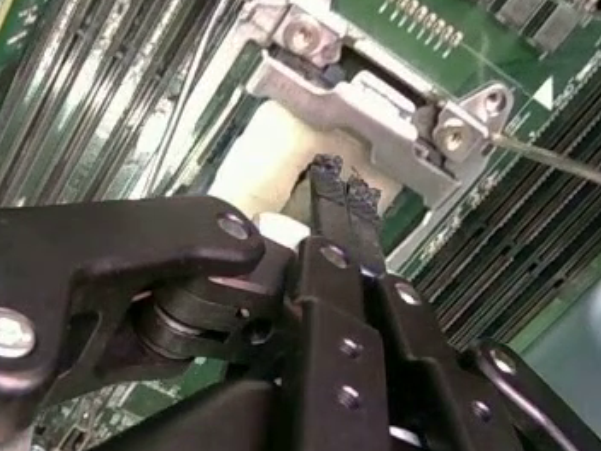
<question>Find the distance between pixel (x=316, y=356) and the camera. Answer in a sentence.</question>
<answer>The picture puts pixel (x=316, y=356) at a depth of 8.6 centimetres.</answer>
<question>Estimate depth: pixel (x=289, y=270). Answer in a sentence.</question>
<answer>Looking through the camera, pixel (x=289, y=270) is about 11.9 centimetres away.</answer>
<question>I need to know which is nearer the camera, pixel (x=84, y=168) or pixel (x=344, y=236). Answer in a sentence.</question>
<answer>Of the two, pixel (x=84, y=168) and pixel (x=344, y=236), the one nearest the camera is pixel (x=344, y=236).</answer>
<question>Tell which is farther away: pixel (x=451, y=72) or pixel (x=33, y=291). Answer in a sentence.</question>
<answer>Of pixel (x=451, y=72) and pixel (x=33, y=291), the one farther from the camera is pixel (x=451, y=72).</answer>
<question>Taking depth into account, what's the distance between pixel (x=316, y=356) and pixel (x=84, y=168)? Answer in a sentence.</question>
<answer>The distance of pixel (x=316, y=356) from pixel (x=84, y=168) is about 11.3 centimetres.</answer>
